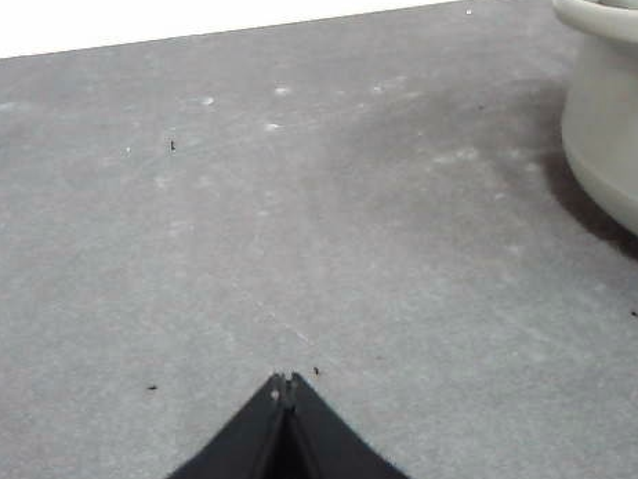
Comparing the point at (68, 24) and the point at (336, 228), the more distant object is the point at (68, 24).
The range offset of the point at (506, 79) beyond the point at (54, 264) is 180 mm.
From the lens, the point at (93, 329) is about 302 mm away.
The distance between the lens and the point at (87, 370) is 279 mm.
